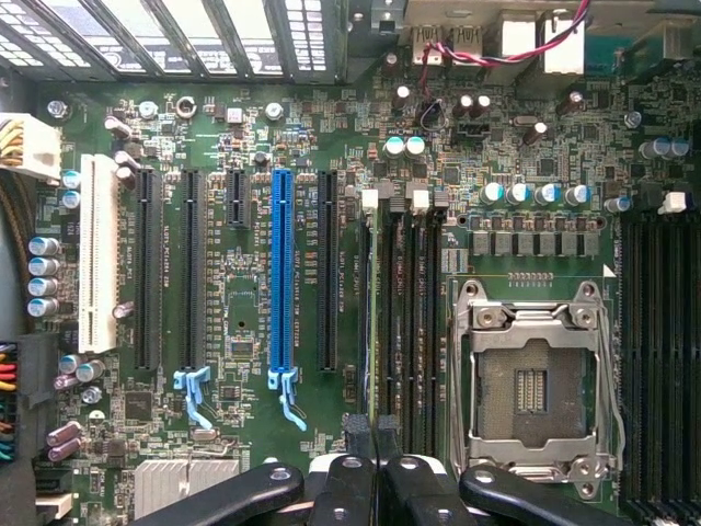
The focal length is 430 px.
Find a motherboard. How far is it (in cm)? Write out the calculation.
Position in the image: (286, 260)
Endpoints: (35, 302), (684, 287)
Size in the image = sqrt((684 - 35)^2 + (302 - 287)^2) = 649 px
True size ≈ 30.3 cm
Distance from the camera = focal length * true size / size in the image = 430 * 30.3 / 649 = 20.1 cm
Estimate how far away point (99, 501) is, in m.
0.199
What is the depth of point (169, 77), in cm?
19.8
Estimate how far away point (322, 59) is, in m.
0.181
